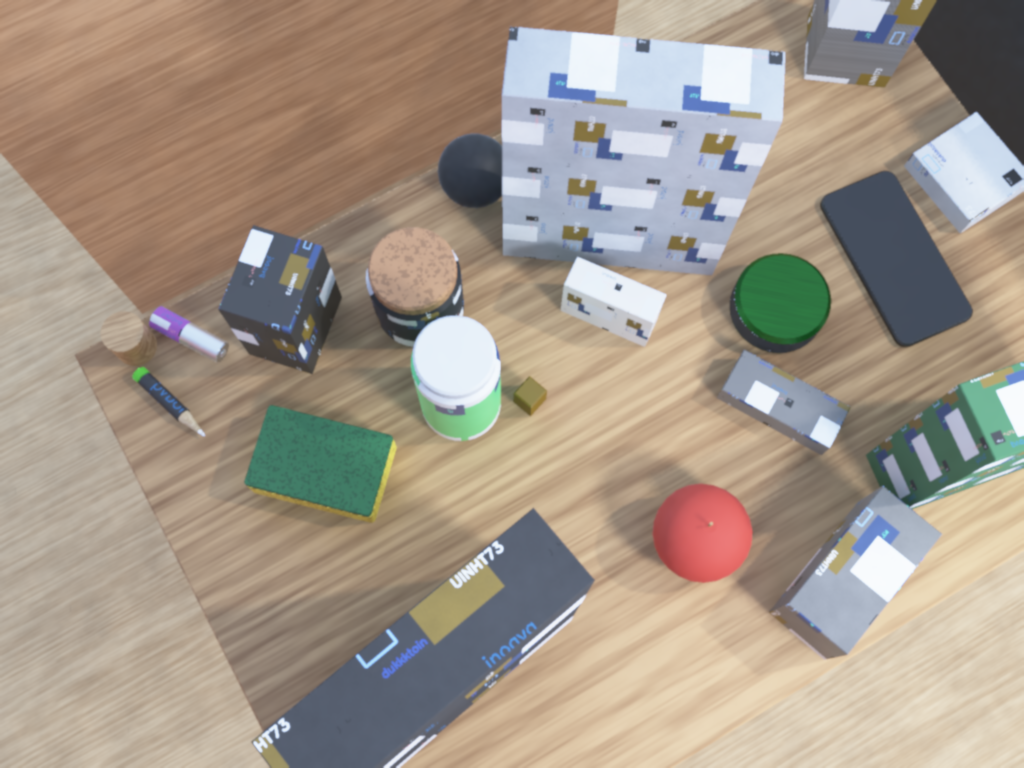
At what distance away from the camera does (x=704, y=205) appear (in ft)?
3.145

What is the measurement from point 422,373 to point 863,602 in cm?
38.9

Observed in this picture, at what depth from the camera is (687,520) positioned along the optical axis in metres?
0.965

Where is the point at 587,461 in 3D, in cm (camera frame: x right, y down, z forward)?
(6.6, 6.8, 105.1)

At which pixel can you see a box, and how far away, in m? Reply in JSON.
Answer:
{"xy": [967, 172], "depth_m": 1.098}

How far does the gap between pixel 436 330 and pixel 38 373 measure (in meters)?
1.159

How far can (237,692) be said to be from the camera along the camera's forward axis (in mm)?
1740

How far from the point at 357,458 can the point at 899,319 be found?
1.627 feet

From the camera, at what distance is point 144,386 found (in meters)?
1.056

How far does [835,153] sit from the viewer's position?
3.718 feet

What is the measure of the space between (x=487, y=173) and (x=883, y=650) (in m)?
1.067

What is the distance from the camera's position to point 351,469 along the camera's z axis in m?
1.011

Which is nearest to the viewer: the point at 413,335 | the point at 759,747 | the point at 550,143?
the point at 550,143

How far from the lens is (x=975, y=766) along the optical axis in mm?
1717

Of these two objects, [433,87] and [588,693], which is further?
[433,87]

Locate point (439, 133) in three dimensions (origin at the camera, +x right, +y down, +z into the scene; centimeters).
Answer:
(-11.4, -39.2, 188.9)

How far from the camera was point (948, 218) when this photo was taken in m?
1.113

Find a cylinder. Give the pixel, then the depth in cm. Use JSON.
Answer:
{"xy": [128, 338], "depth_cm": 103.5}

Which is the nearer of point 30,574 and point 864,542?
point 864,542
